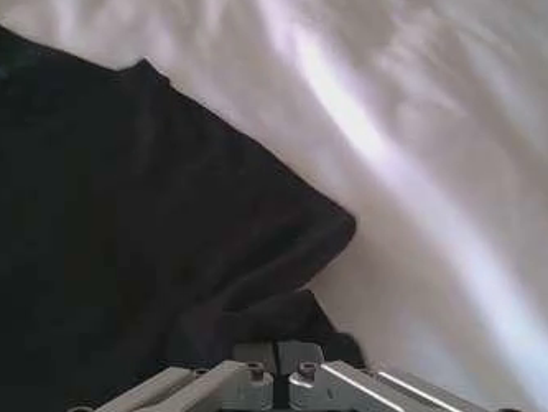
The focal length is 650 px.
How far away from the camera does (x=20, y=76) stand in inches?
16.90

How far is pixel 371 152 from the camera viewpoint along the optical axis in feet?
1.554

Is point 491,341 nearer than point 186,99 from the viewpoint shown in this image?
Yes

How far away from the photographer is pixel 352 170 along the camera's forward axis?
1.505 ft

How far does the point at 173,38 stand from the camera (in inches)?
21.16

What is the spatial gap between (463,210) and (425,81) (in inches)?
7.31

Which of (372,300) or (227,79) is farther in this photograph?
(227,79)

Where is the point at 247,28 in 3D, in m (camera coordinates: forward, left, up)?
(0.615, 0.025, 0.169)

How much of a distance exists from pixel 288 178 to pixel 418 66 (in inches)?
9.55

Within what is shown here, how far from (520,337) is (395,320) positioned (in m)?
0.068

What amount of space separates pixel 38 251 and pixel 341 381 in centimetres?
20.1

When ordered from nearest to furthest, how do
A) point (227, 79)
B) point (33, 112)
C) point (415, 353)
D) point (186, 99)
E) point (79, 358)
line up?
point (79, 358)
point (415, 353)
point (33, 112)
point (186, 99)
point (227, 79)

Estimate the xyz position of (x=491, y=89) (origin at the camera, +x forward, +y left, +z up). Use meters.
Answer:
(0.612, -0.203, 0.109)

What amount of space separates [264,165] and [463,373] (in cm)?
17.4

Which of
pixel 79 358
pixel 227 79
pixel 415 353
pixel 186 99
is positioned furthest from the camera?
pixel 227 79

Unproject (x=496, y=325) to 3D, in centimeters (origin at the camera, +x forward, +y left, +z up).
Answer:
(36.1, -12.2, -6.6)

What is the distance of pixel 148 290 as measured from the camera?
310 mm

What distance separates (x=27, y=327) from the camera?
27.1 centimetres

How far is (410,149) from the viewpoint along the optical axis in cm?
46.7

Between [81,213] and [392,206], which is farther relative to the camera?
[392,206]

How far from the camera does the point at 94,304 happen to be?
0.293 metres

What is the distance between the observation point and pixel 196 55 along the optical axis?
526mm

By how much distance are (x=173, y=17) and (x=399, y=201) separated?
0.282 metres
